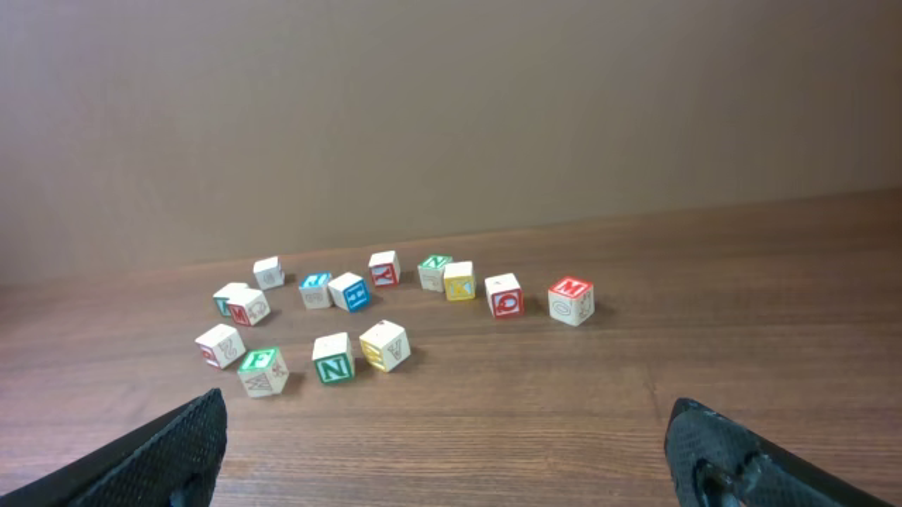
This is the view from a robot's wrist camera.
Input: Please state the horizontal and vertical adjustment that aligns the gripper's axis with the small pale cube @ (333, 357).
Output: left: 9.7 cm, down: 17.0 cm
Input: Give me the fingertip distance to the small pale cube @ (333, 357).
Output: 31.2 cm
